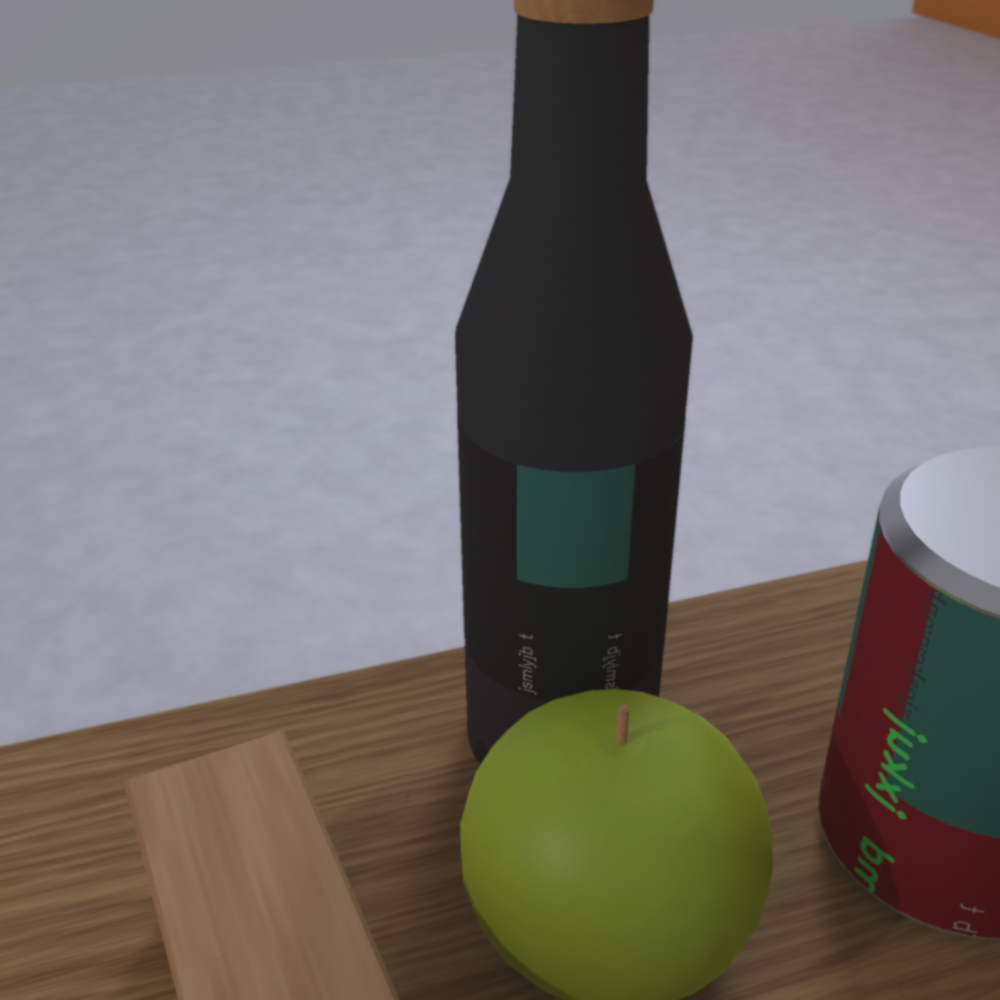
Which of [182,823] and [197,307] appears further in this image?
[197,307]

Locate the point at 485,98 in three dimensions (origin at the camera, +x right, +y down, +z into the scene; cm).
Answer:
(-4.8, -134.2, 381.3)

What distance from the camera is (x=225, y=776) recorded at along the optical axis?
27.6 cm

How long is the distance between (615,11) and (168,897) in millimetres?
209

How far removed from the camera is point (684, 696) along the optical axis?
0.38m

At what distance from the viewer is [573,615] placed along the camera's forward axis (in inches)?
11.81

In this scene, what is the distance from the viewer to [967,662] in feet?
0.83

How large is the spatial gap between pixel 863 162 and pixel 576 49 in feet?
10.63

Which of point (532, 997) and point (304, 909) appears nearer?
point (304, 909)

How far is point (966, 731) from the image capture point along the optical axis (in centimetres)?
26.2

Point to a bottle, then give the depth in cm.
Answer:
(570, 384), 26.3 cm

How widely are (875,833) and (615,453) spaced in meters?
0.12

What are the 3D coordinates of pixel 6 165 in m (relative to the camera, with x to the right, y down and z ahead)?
(-1.398, -0.948, 3.231)

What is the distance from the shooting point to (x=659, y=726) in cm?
26.8

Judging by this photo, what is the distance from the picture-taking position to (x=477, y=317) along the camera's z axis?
0.896 feet

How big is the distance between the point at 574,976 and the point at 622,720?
57mm

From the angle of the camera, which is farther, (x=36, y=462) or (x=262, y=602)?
(x=36, y=462)

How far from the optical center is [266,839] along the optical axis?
0.26 metres
